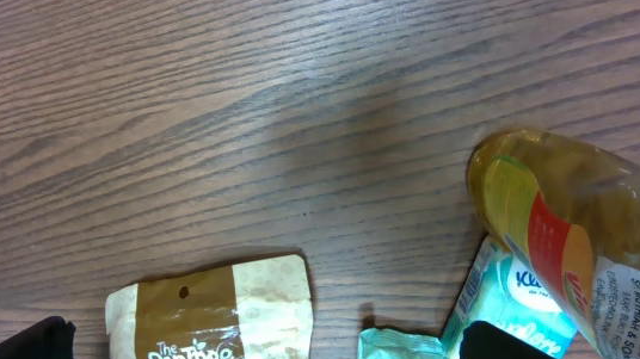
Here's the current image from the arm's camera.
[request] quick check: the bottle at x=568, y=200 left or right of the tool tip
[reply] right
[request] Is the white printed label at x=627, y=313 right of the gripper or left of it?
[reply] right
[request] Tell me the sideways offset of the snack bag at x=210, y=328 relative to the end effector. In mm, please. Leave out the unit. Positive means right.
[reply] -40
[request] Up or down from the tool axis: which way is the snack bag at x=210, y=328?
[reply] down
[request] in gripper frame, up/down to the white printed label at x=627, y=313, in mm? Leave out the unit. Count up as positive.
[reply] +10
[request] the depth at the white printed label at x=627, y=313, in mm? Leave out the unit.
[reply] 88
